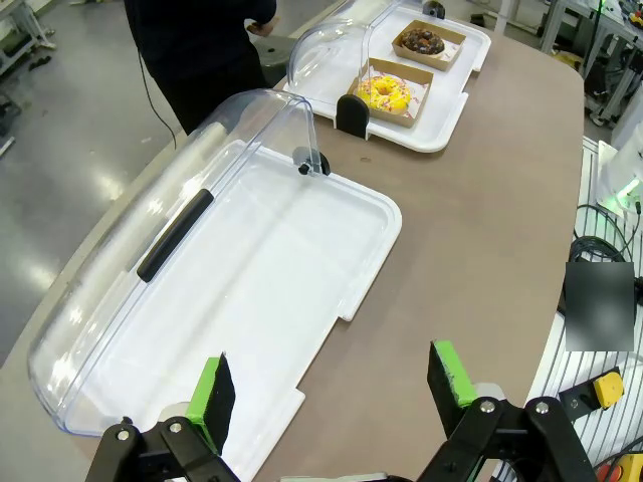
What's the distance to the chocolate donut at pixel x=422, y=41 from the camera position (centimeters)? Reply in plain English.
=> From where the picture was taken, the chocolate donut at pixel x=422, y=41 is about 66.5 cm away.
Measure the chocolate donut at pixel x=422, y=41 to the empty white tray at pixel x=343, y=313, straight line. (Unit: centimeters) Reply in plain English.
=> The estimated distance from the empty white tray at pixel x=343, y=313 to the chocolate donut at pixel x=422, y=41 is 59.6 cm.
What's the depth to the spot at pixel x=106, y=82 (centimeters)? Reply in plain English.
=> The distance from the camera to the spot at pixel x=106, y=82 comes out to 227.0 cm.
